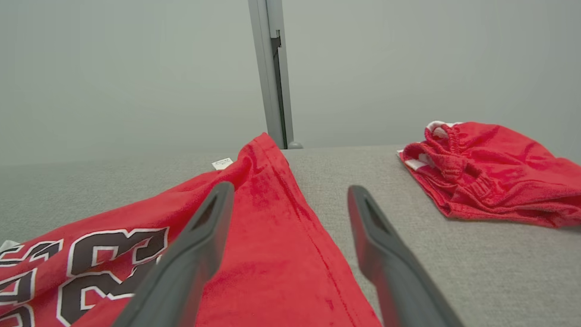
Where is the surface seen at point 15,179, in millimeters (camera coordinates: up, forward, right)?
(-25, 449, -437)

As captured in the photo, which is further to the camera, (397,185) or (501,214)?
(397,185)

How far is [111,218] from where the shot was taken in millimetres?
254

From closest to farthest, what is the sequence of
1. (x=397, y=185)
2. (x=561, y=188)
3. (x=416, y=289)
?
(x=416, y=289) < (x=561, y=188) < (x=397, y=185)

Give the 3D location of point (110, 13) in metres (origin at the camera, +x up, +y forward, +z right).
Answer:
(0.332, 0.647, -0.399)

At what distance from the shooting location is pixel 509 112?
650 millimetres

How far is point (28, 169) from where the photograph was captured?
484 mm

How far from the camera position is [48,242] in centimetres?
22.4

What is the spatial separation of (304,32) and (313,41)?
2.7cm

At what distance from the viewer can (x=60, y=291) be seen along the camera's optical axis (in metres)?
0.205

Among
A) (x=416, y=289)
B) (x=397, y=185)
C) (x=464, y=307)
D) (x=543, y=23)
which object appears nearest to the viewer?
(x=416, y=289)

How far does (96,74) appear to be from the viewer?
28.24 inches

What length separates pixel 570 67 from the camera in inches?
23.20

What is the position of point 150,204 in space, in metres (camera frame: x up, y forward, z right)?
(-0.038, 0.267, -0.130)

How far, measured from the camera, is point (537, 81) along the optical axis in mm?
610

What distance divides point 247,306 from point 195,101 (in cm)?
61.9

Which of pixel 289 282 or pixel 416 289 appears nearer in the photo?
pixel 416 289

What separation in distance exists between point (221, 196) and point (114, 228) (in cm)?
18.4

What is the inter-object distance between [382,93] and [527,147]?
37.5 cm

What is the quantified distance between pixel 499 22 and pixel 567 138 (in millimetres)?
340

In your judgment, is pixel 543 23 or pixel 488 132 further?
pixel 543 23

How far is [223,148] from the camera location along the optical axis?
0.776m

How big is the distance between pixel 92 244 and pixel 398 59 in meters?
0.629
